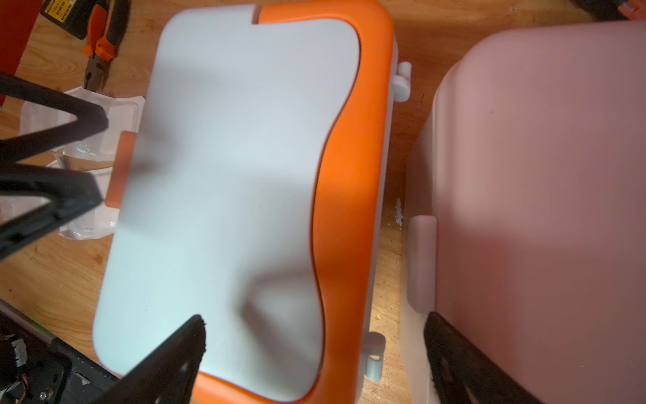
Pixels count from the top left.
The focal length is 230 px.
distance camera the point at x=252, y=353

10.2 cm.

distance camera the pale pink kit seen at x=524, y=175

9.4 cm.

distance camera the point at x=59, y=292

33.5 cm.

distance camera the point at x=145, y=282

11.9 cm.

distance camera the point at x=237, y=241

11.0 cm.

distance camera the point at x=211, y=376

10.5 cm.

